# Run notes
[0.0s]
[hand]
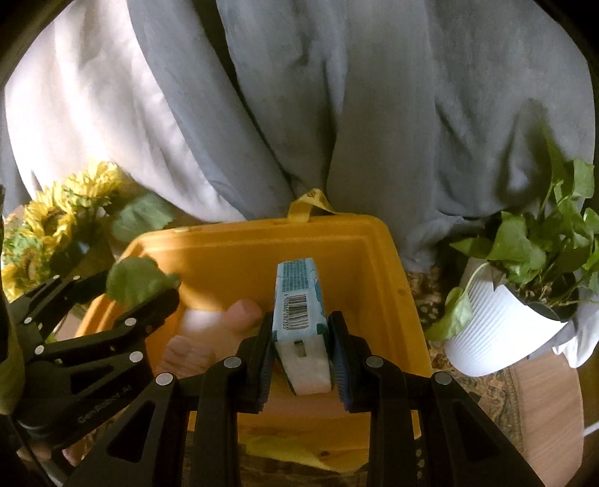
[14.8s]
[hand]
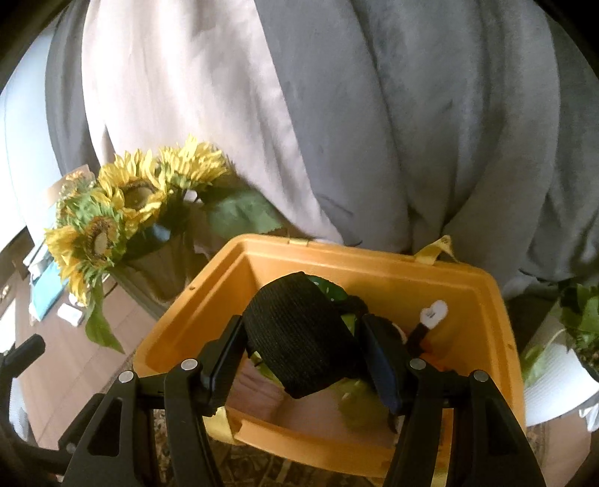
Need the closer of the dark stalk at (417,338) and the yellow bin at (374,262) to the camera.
The dark stalk is closer to the camera.
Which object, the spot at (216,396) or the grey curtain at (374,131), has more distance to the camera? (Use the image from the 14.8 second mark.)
The grey curtain at (374,131), I'd say.
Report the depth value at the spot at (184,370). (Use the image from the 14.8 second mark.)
Around 66 mm.
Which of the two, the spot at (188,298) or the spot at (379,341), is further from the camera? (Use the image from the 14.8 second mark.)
Probably the spot at (188,298).
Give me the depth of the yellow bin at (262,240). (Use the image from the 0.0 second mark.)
I'd say 229 mm.
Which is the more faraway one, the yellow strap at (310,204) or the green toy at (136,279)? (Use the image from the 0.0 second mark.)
The yellow strap is the more distant one.
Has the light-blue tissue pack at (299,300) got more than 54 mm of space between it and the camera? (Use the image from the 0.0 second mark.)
yes
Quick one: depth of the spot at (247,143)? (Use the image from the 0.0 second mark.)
The spot at (247,143) sits about 211 mm away.
